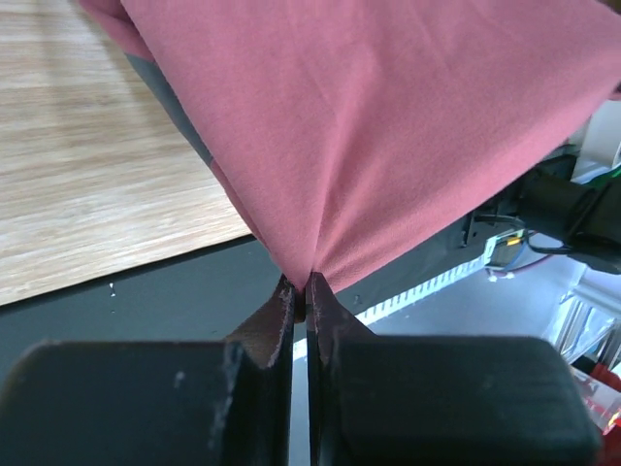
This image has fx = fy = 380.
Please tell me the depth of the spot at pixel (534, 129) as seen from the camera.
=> around 0.174m
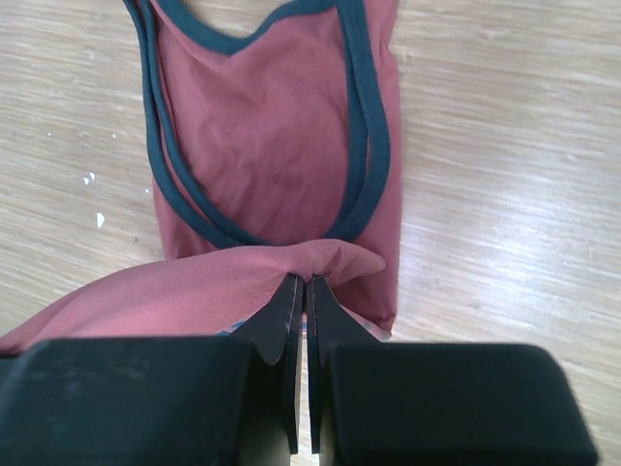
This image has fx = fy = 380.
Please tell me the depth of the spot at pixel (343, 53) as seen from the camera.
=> around 0.277m
